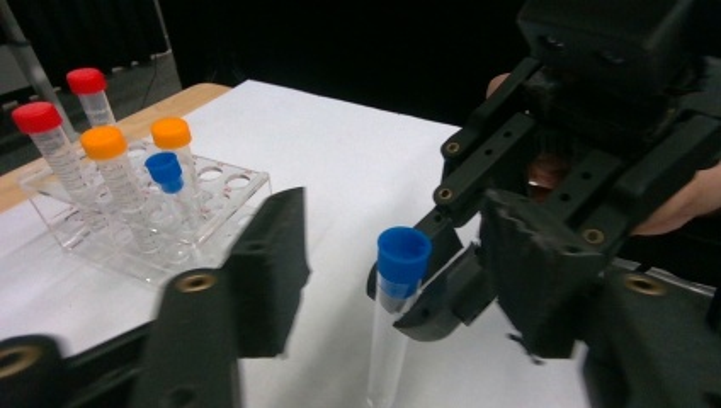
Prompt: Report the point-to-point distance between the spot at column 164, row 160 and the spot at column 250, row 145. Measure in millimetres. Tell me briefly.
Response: Estimated: 238mm.

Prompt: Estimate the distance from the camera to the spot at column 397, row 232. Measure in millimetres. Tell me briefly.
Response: The depth is 123mm.

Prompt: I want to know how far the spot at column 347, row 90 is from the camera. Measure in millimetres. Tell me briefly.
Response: Roughly 1054mm.

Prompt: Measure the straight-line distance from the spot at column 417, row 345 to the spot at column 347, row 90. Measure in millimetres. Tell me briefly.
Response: About 912mm, straight-line.

